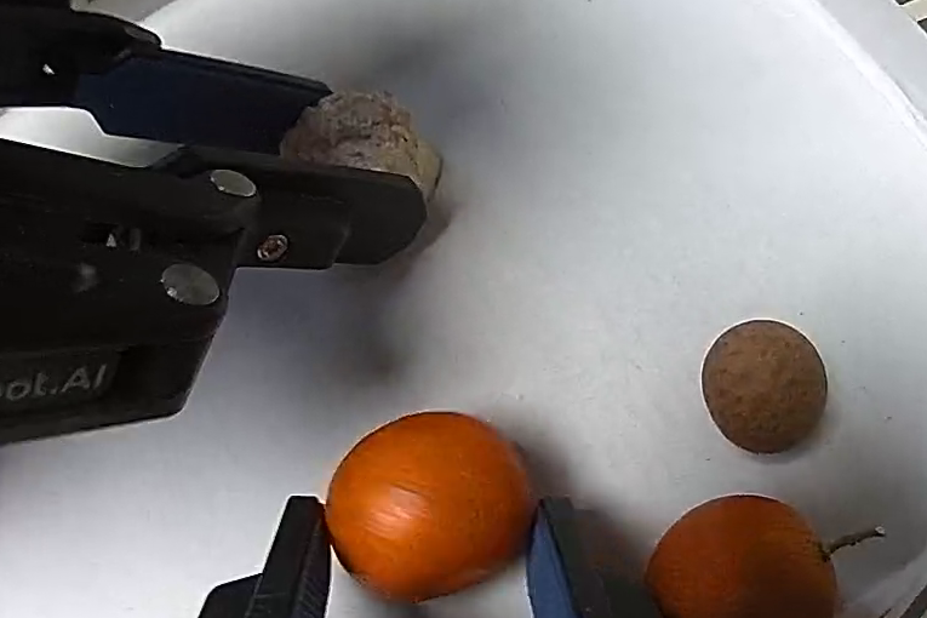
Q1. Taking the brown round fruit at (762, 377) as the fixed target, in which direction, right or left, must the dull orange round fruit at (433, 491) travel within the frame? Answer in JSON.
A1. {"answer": "right"}

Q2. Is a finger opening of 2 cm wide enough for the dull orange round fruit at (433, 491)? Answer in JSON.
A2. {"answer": false}

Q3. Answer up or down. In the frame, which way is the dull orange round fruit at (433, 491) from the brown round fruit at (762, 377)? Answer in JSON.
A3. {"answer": "down"}

